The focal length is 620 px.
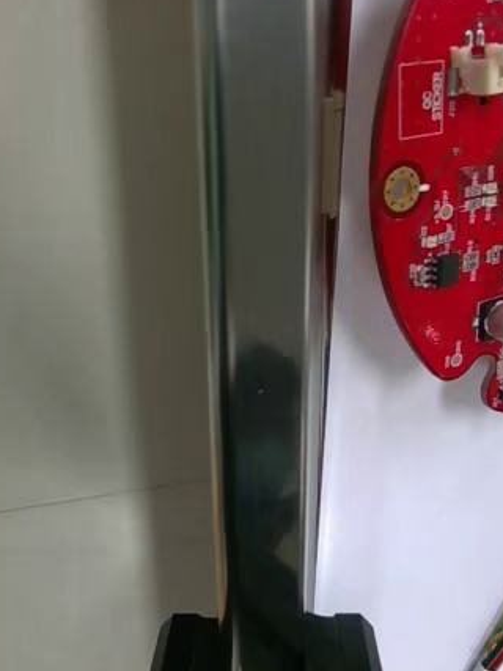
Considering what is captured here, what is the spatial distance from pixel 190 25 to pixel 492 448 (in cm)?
11.1

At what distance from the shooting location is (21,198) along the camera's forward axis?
0.094m

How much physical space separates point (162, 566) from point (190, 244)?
0.067m

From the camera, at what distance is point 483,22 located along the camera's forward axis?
9.9 centimetres

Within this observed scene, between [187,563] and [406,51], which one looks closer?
[406,51]

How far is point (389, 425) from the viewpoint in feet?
0.435

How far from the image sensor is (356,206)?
0.112 meters

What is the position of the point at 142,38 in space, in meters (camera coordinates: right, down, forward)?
(-0.016, -0.044, 0.091)

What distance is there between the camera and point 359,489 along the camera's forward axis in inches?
5.36

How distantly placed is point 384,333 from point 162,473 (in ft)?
0.168

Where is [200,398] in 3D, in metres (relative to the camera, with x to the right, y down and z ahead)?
(-0.009, 0.012, 0.116)

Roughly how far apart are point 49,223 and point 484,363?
0.092m

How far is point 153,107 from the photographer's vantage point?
95mm

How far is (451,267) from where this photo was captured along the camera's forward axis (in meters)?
0.113

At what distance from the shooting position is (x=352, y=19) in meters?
0.100

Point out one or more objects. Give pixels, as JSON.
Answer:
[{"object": "tray", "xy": [261, 222]}]

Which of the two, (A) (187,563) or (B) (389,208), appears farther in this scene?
(A) (187,563)
